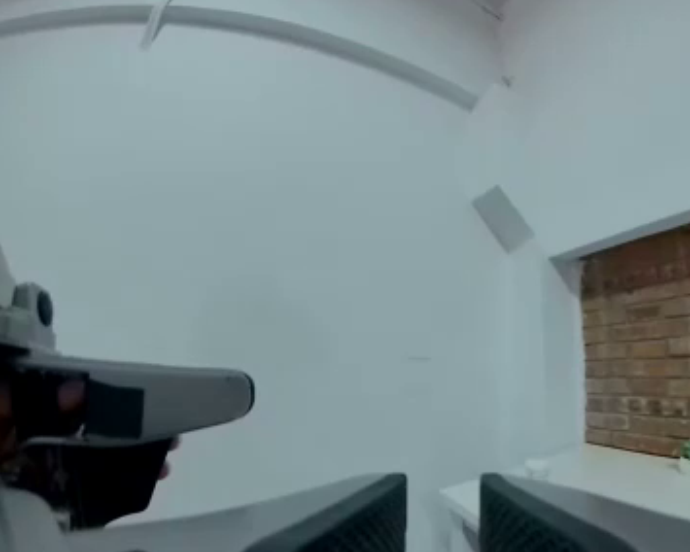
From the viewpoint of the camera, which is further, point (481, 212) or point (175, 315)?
point (481, 212)

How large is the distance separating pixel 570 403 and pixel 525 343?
10.42 inches

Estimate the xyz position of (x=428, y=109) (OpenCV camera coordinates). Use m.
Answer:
(0.293, -0.674, 1.099)

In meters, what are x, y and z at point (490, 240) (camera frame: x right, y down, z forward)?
(0.519, -0.147, 0.986)

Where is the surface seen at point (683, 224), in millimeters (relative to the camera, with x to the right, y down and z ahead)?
(861, -195, 455)

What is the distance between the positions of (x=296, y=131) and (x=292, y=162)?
119 millimetres

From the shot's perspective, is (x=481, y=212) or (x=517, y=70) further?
(x=517, y=70)

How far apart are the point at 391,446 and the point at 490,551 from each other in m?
0.74

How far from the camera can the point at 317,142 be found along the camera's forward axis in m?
0.94

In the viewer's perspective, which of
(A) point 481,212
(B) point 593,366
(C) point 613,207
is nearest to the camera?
(C) point 613,207

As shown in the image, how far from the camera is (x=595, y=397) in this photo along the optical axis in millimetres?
666

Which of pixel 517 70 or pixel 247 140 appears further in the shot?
pixel 517 70

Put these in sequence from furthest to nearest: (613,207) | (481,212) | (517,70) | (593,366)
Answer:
(517,70) → (481,212) → (593,366) → (613,207)

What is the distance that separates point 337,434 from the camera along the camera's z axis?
0.70m

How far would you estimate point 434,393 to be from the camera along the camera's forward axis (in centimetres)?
78.3

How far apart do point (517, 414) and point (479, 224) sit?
699 mm

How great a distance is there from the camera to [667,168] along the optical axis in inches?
18.05

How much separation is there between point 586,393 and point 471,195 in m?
0.83

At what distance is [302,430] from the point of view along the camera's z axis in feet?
2.26

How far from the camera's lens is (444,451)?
731 mm

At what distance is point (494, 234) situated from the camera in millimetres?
995

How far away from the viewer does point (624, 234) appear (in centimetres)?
58.7

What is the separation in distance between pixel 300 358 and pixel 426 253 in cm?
49.2
